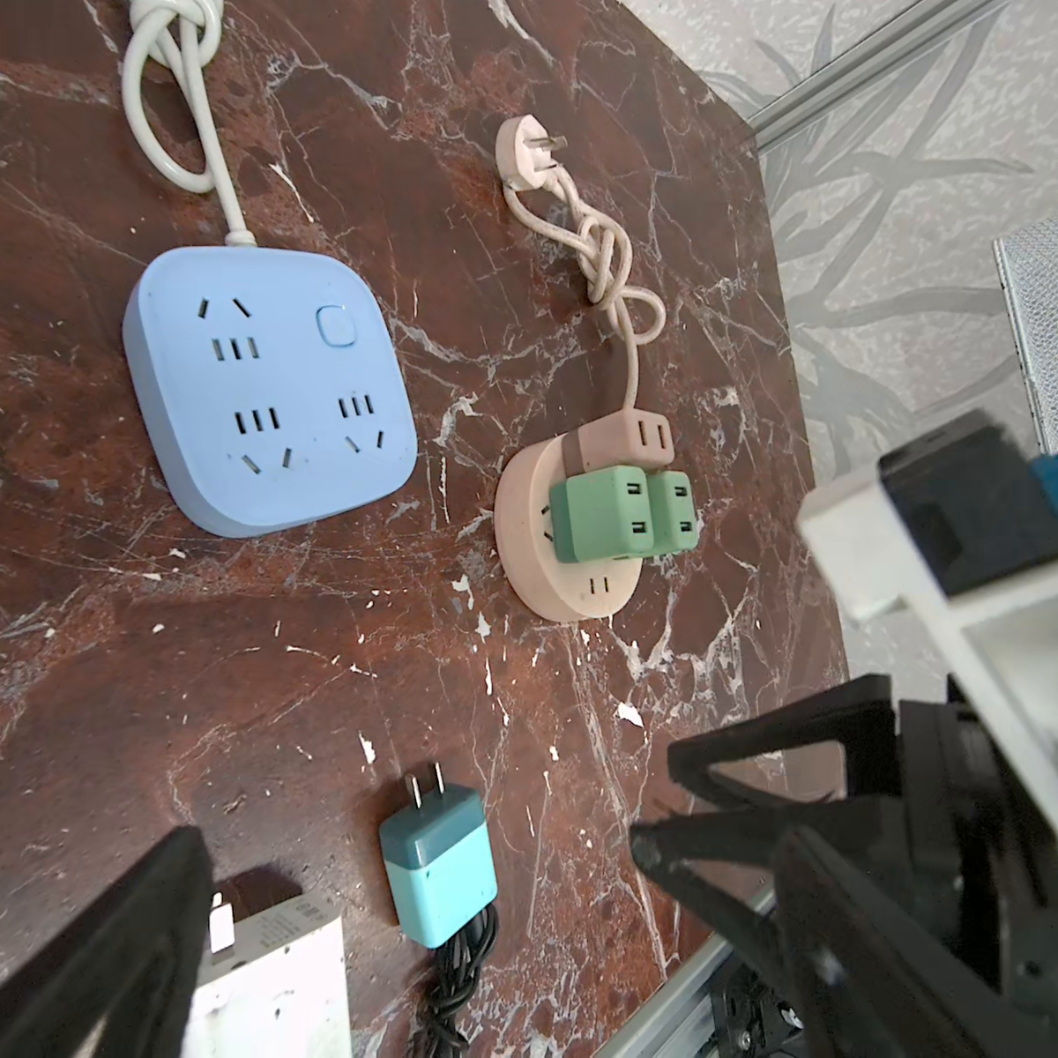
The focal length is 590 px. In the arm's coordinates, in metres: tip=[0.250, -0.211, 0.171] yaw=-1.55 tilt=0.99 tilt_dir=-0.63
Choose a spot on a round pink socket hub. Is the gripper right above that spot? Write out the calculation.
Round pink socket hub: pixel (559, 592)
Spot straight below the gripper: (178, 775)
Gap right in the picture ≈ 0.166 m
Gap up in the picture ≈ 0.074 m
Picture right, in the arm's axes = (cos(yaw), sin(yaw)) = (cos(-1.55), sin(-1.55)) = (0.021, -1.000)
Picture up, in the arm's axes = (-sin(yaw), cos(yaw)) = (1.000, 0.021)
Move = gap right × picture right + gap up × picture up = 0.166 × (0.021, -1.000) + 0.074 × (1.000, 0.021) = (0.077, -0.164) m
New position = tip + move = (0.250, -0.211) + (0.077, -0.164) = (0.327, -0.375) m
Length of the move = √(0.077² + (-0.164)²) = 0.181 m
Lined up (within 0.02 m)? 0.181 ≥ 0.02, so no
